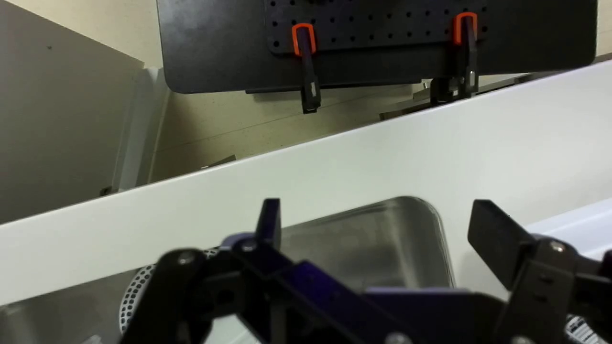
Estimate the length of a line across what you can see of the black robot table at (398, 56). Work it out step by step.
Real size ≈ 61.1 cm
Edges: (162, 56), (594, 56)
Size in the image = 594 − 162 = 432 px
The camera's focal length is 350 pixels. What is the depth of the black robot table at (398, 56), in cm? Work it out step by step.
Depth = focal length × real size / size in the image = 350 × 61.1 / 432 = 49.5 cm
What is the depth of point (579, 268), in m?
0.109
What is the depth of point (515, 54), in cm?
50.0
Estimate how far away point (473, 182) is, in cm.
47.2
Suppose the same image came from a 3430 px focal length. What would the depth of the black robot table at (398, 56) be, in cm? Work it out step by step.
Depth = focal length × real size / size in the image = 3430 × 61.1 / 432 = 485.1 cm
